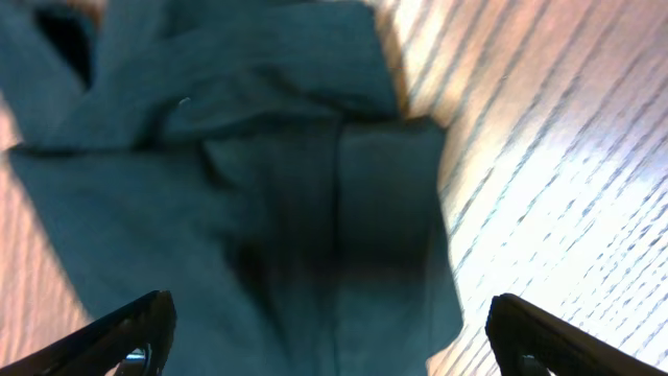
The left/right gap between the gripper fingers and the black garment at (225, 173) measures 4.5 centimeters left.
The forward distance from the fingertips along the gripper's axis to the black garment at (225, 173) is 6.0 centimeters.
